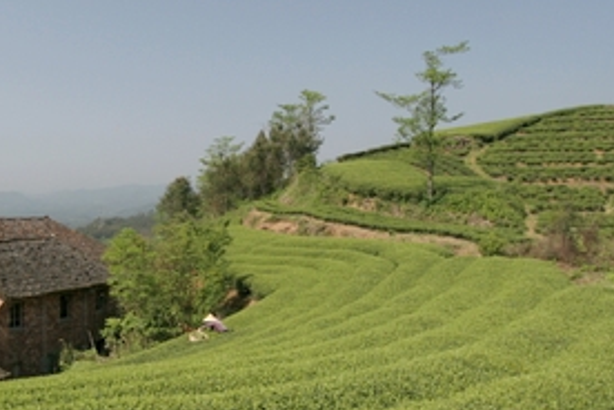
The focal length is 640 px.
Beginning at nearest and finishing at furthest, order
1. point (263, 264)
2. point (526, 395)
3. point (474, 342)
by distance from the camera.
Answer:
point (526, 395)
point (474, 342)
point (263, 264)

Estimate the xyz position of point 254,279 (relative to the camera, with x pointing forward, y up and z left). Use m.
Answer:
(29.82, -3.55, 2.63)

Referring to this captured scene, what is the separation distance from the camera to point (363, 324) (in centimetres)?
1847

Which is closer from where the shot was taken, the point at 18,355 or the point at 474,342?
the point at 474,342

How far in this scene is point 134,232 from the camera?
25.3 metres

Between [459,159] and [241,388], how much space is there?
5274 cm

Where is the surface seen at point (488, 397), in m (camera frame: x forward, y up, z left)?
(9.88, -2.84, -2.53)

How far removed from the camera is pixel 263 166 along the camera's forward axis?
60.0 m

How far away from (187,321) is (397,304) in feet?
27.8

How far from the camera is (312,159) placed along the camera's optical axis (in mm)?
57760

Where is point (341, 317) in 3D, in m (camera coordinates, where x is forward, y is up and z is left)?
(20.21, -3.53, -0.90)

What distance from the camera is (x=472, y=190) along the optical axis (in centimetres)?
4799

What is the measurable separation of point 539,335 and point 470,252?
67.8 ft

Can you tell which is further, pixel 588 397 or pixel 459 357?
pixel 459 357

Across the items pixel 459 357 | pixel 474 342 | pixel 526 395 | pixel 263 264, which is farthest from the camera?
pixel 263 264

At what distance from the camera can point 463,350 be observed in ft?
43.1

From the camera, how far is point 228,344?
60.8 feet

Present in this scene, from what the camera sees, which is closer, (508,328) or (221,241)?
(508,328)

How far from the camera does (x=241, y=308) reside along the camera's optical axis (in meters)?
28.2

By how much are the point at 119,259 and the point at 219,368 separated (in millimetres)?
13707

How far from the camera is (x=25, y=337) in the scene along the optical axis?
24.1m

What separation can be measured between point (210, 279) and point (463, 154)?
42.7m

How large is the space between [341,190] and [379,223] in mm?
8615
